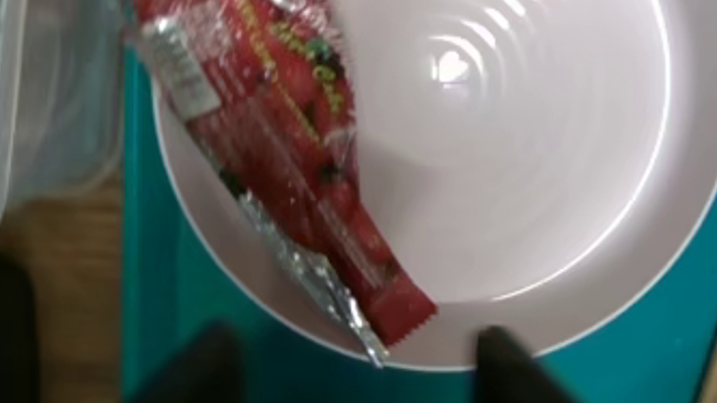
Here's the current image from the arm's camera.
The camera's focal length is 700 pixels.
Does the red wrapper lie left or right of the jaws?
left
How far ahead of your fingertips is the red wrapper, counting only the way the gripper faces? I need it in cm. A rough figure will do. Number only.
12
